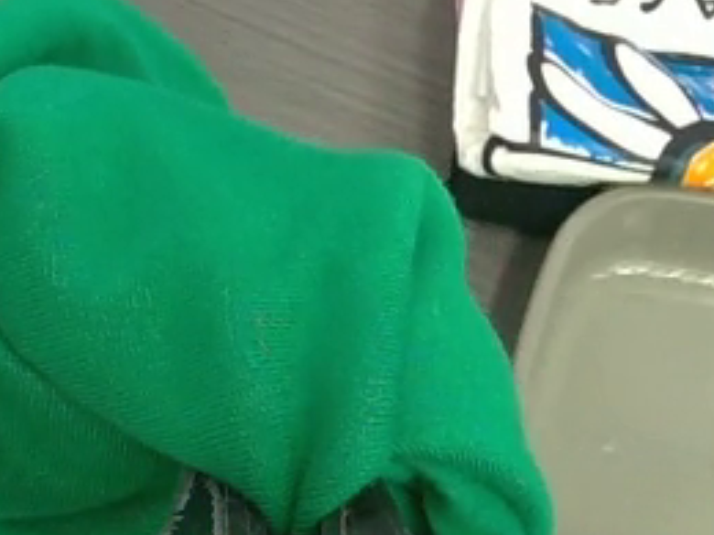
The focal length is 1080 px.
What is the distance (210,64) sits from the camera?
0.61 meters

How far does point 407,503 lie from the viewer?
12.6 centimetres

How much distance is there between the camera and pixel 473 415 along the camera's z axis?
0.13 m

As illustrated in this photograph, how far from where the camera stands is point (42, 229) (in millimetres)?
126

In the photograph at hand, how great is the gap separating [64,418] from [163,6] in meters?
0.52

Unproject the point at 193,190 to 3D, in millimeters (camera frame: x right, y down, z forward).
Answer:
(-20, -9, 129)

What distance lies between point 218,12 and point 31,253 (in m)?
0.52

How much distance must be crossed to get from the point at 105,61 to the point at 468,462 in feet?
0.24

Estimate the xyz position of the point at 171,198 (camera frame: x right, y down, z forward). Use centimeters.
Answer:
(-2.2, -0.8, 12.9)

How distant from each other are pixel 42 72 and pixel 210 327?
0.04 meters

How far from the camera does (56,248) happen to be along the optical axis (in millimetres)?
125

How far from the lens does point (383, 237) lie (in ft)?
0.41

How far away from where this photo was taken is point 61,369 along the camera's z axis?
0.410 ft

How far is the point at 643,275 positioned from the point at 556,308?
6.3 centimetres

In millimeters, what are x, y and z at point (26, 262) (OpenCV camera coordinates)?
(-39, -1, 126)

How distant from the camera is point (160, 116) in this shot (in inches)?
5.38

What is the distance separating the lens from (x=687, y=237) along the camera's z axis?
1.865 feet

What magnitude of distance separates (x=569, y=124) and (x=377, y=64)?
0.466 feet
